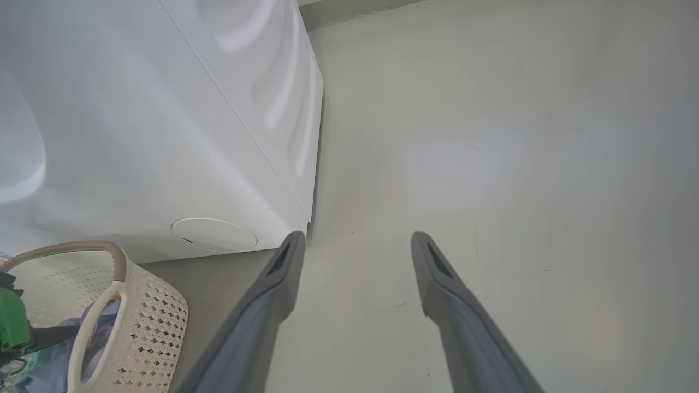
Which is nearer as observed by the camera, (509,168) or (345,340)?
(345,340)

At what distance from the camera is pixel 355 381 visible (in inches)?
11.29

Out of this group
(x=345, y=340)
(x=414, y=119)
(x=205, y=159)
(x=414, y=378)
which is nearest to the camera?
(x=205, y=159)

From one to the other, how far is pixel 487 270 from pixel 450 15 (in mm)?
634

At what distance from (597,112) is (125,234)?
70.5 centimetres

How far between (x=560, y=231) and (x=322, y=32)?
2.478ft

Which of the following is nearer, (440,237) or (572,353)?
(572,353)

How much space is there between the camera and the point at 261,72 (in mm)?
302

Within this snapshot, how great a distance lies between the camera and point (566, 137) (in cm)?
38.5

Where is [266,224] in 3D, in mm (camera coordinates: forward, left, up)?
(323, 103, -34)

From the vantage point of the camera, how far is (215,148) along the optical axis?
0.216 m

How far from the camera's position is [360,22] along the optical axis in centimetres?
73.2

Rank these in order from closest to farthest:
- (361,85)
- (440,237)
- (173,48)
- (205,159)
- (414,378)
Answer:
(173,48) → (205,159) → (414,378) → (440,237) → (361,85)

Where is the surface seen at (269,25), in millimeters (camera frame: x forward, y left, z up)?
(335, 105, 220)

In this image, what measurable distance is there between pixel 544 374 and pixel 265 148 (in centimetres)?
36.1

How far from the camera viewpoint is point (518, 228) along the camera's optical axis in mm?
331

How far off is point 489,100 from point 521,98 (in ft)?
0.169

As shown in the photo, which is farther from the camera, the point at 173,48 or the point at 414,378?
the point at 414,378

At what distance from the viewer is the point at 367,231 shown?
0.388 metres

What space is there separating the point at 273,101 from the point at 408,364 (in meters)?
0.340

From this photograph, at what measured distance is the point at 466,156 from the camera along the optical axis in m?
0.413

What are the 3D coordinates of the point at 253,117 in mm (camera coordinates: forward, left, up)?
(272, 101, 82)

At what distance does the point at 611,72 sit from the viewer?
0.427 m
